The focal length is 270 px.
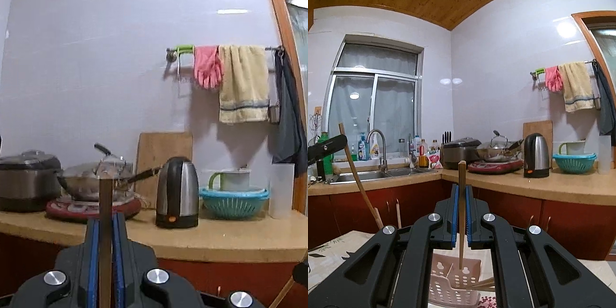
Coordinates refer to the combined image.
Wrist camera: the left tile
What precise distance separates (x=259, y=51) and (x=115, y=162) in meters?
0.832

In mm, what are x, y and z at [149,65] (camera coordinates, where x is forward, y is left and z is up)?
(1315, 10, 443)

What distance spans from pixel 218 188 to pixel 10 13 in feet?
5.818

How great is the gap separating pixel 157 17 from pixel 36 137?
95.4cm

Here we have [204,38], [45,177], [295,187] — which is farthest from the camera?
[204,38]

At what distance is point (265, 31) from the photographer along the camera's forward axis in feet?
3.914

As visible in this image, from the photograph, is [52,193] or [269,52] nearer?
[52,193]

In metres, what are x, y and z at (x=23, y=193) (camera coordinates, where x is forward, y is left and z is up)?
(0.958, 0.504, -0.159)

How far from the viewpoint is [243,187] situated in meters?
1.021

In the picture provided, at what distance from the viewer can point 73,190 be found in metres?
0.969

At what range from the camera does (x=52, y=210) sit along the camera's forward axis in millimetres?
906

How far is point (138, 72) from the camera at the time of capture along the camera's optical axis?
1.327 metres

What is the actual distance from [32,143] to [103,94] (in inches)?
20.09

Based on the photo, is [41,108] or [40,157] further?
[41,108]

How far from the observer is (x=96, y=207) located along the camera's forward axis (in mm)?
909

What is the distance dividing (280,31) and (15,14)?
1679 mm

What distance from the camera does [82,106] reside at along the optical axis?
4.541 feet

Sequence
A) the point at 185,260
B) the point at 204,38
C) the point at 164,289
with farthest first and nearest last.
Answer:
1. the point at 204,38
2. the point at 185,260
3. the point at 164,289

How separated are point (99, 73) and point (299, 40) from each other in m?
1.217

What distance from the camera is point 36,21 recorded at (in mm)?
1480

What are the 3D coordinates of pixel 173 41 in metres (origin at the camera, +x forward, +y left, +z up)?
(1.290, -0.117, 0.569)

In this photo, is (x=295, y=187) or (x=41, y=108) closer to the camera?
(x=295, y=187)

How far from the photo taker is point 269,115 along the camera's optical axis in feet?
3.699
